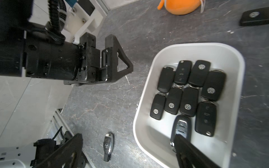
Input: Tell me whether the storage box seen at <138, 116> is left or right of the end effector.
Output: Right
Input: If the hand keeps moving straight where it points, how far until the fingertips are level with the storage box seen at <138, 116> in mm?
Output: Roughly 112 mm
